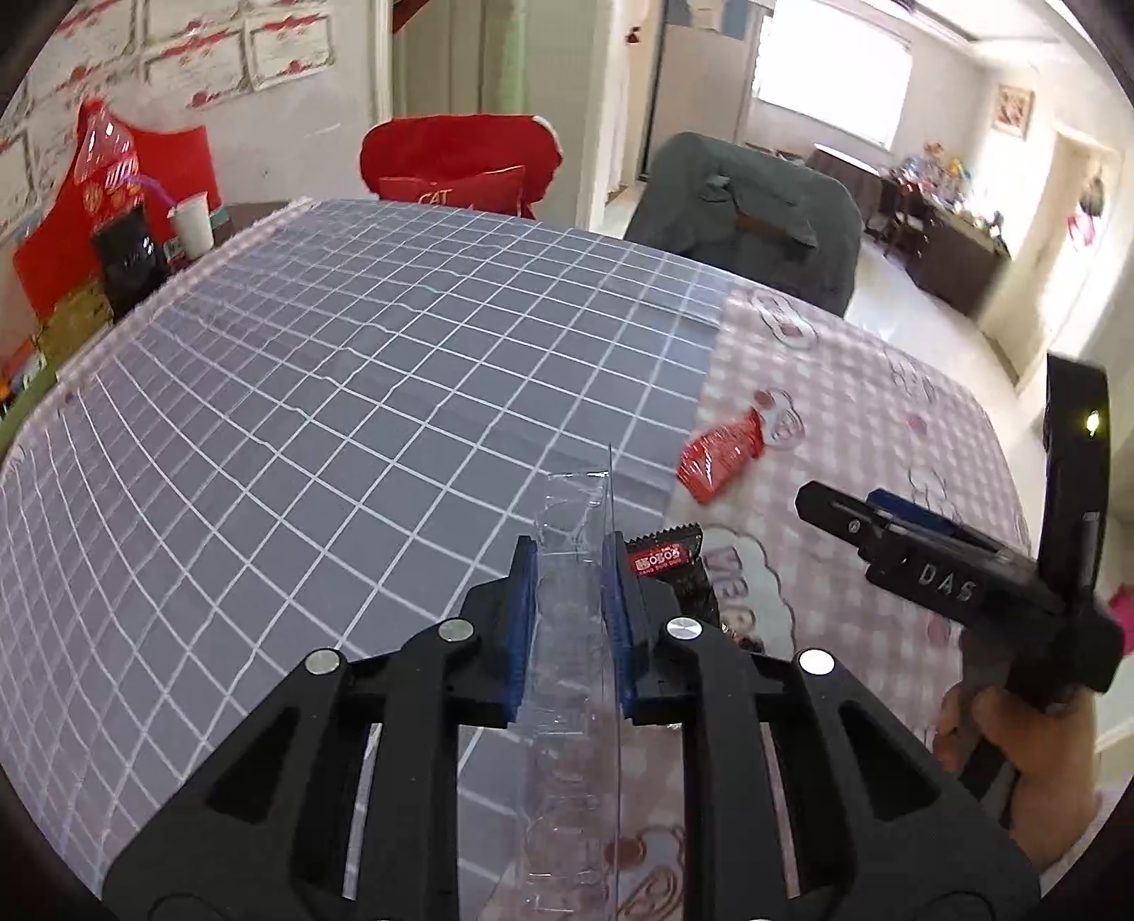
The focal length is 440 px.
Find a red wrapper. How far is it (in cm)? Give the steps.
Location: (714, 455)
Edges: (704, 432), (740, 471)
Span in pixels = √((740 - 704)² + (471 - 432)²) = 53 px
True span ≈ 3.3 cm
Distance = focal length · true span / span in pixels = 440 · 3.3 / 53 = 27.4 cm
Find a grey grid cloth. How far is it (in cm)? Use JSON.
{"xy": [312, 443], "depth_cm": 24.4}
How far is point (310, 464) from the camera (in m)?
0.234
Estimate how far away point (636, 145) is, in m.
2.644
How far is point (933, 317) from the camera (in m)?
2.177
